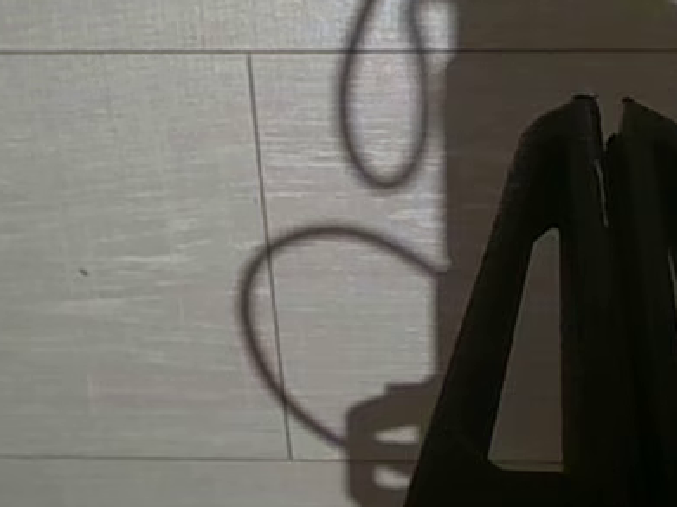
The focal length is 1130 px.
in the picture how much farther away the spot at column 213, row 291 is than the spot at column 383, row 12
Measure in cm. Around 6.9 centimetres deeper.
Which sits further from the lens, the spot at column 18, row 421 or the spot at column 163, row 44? the spot at column 18, row 421
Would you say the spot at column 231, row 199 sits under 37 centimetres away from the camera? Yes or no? No.
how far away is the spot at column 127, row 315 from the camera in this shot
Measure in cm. Its depth is about 51.7 centimetres.
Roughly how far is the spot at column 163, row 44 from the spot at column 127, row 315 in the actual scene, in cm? About 12.8 centimetres.
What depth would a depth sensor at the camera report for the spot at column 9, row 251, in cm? 51.1 centimetres or so.
